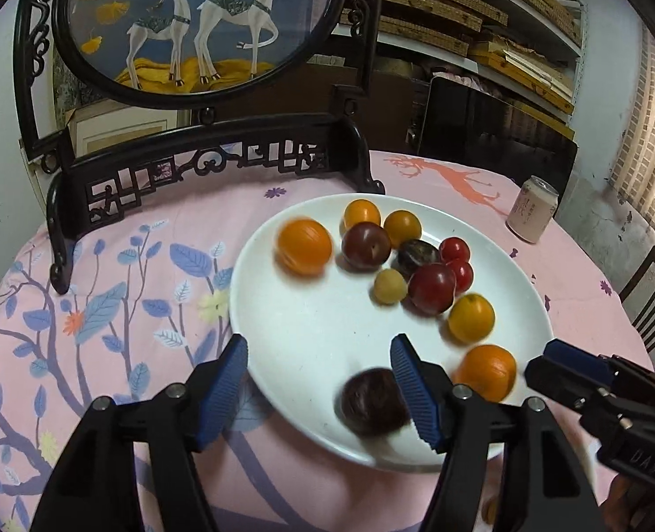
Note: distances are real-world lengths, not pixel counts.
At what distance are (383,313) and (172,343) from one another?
153 millimetres

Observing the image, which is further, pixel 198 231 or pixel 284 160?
pixel 284 160

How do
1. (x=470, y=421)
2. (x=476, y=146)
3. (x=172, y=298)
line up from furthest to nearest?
(x=476, y=146), (x=172, y=298), (x=470, y=421)

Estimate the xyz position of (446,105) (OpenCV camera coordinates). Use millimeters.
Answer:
(450, -596, 818)

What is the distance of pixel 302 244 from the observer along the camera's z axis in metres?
0.192

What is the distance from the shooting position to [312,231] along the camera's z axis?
194mm

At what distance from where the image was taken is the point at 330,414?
13.3cm

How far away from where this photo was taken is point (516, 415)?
0.207 ft

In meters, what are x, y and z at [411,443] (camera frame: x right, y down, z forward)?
(0.047, 0.097, 0.121)

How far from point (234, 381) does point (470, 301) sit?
0.157m

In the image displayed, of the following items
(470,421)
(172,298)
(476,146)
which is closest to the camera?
(470,421)

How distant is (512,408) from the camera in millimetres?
67

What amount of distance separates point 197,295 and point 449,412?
0.183 meters

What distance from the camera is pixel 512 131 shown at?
2.935 ft

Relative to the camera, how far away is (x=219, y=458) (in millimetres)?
111

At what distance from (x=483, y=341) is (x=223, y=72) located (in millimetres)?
340

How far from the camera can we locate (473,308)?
0.545 feet

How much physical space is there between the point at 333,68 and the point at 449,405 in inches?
41.35

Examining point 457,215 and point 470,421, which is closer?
point 470,421

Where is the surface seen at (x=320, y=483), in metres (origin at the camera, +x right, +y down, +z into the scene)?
(-0.003, 0.117, 0.112)

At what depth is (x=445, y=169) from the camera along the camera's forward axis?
0.472 meters

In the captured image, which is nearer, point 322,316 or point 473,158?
point 322,316

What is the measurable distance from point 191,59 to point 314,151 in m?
0.195
